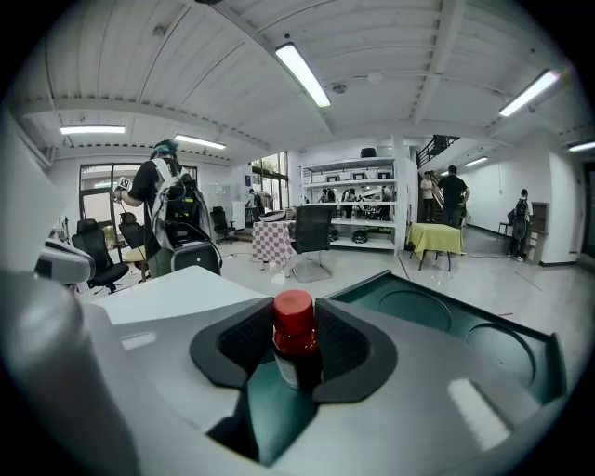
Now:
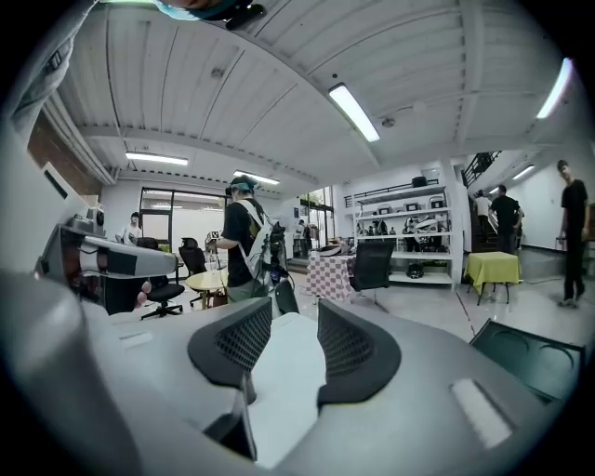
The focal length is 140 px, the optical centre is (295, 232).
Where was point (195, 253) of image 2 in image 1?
[138, 229]
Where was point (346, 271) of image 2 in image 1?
[287, 234]
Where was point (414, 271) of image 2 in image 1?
[358, 237]
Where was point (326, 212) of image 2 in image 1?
[281, 181]
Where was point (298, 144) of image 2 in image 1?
[246, 105]
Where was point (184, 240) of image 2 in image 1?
[122, 215]
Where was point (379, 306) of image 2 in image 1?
[323, 268]
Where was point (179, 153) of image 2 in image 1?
[117, 121]
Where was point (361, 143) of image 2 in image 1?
[311, 108]
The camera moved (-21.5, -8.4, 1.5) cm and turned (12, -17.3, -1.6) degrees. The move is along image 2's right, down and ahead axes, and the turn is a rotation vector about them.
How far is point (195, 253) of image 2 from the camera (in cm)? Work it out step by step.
Same point in image 1: (138, 229)
Lens distortion: too large to triangulate
Depth by eye ≈ 181.1 cm
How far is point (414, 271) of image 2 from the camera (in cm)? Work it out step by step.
Same point in image 1: (358, 237)
Lens distortion: too large to triangulate
Depth by eye ≈ 217.8 cm
